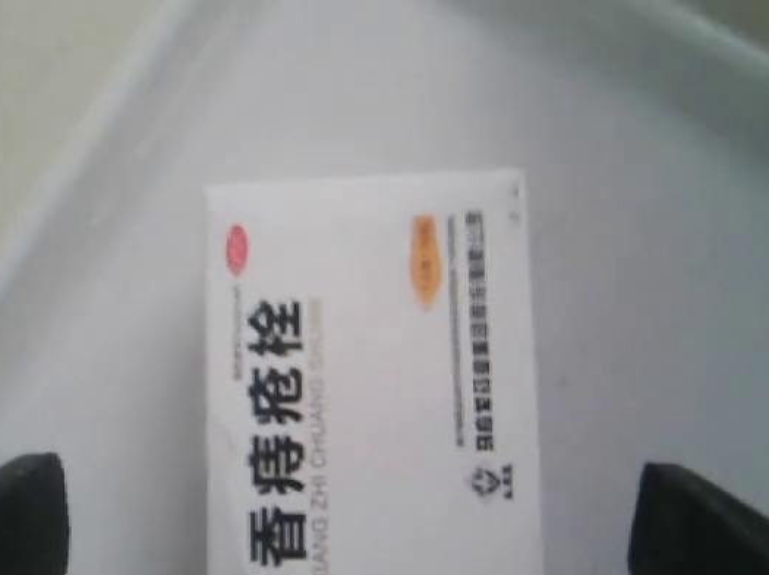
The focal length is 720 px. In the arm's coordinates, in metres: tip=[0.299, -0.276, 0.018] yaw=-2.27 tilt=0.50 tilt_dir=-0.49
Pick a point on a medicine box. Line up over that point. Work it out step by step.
Medicine box: at (377, 425)
Spot straight below the gripper: (361, 510)
Error right in the picture ≈ 0.003 m
Error up in the picture ≈ 0.014 m
Picture right, in the arm's axes = (cos(yaw), sin(yaw)) = (cos(-2.27), sin(-2.27)) = (-0.644, -0.765)
Picture up, in the arm's axes = (-sin(yaw), cos(yaw)) = (0.765, -0.644)
Move = error right × picture right + error up × picture up = 0.003 × (-0.644, -0.765) + 0.014 × (0.765, -0.644) = (0.009, -0.011) m
New position = tip + move = (0.299, -0.276) + (0.009, -0.011) = (0.308, -0.287) m
Distance to move = √(0.009² + (-0.011)²) = 0.014 m
Already lined up (within 0.02 m)? 0.014 < 0.02, so yes
